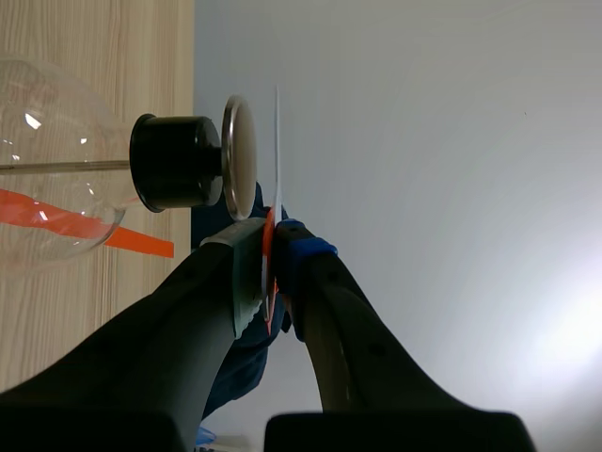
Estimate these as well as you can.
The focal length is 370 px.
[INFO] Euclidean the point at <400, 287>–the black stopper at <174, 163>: 1201 mm
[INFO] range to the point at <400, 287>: 1250 mm
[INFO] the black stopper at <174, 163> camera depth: 131 mm
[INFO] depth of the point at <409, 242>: 1143 mm
